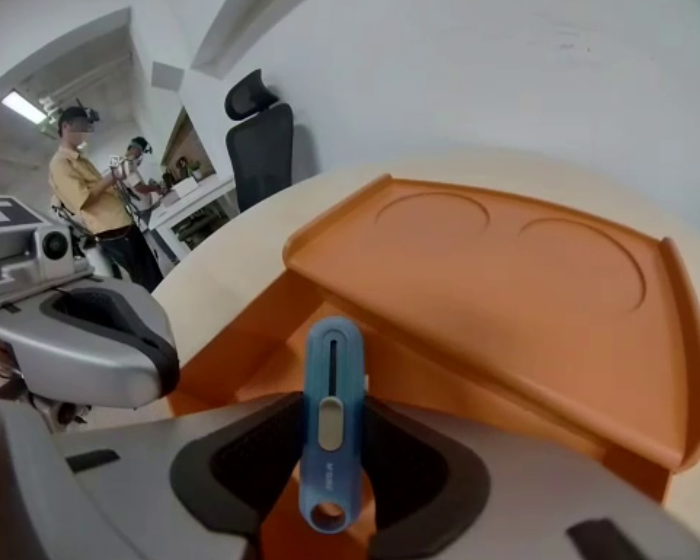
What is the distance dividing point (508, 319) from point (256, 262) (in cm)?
31.2

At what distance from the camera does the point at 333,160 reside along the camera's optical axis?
859 mm

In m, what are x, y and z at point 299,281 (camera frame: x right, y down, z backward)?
(-0.042, 0.001, -0.177)

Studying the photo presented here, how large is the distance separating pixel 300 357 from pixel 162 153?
4.012 metres

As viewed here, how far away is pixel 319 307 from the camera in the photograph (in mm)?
203

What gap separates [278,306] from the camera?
0.169 metres

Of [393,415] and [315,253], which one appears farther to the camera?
[315,253]

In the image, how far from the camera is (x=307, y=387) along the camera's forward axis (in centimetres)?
10.0

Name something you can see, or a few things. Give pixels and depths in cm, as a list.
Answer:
- orange box (510,291): 9.8 cm

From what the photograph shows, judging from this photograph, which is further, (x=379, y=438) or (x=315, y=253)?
(x=315, y=253)

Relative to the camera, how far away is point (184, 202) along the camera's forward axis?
96.0 cm

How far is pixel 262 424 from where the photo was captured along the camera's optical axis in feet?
0.224

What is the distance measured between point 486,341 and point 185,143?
2.921m

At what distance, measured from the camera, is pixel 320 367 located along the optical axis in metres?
0.103

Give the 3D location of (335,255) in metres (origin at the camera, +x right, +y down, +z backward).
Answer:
(-0.010, -0.017, -0.151)

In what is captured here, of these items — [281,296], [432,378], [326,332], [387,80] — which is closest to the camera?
[326,332]

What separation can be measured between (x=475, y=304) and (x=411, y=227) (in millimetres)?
76

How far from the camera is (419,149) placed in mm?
600
